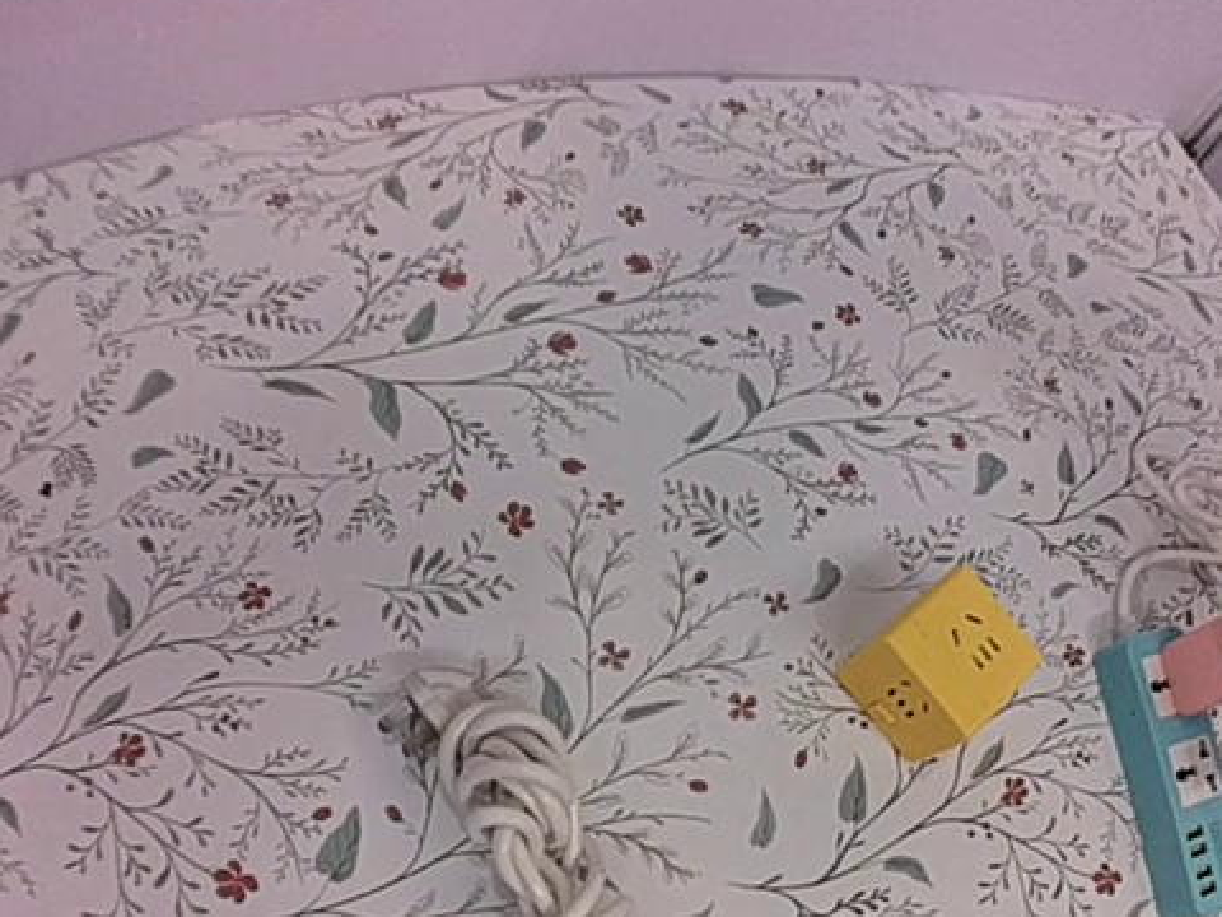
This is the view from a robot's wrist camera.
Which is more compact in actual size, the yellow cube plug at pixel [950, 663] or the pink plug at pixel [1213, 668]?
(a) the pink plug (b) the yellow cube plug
(a)
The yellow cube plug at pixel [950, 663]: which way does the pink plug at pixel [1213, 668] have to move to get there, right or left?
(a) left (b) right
(a)
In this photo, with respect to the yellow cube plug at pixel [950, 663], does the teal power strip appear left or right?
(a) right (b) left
(a)
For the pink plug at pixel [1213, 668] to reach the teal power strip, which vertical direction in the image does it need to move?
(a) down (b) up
(a)
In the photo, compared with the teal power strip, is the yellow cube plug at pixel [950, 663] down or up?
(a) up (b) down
(a)
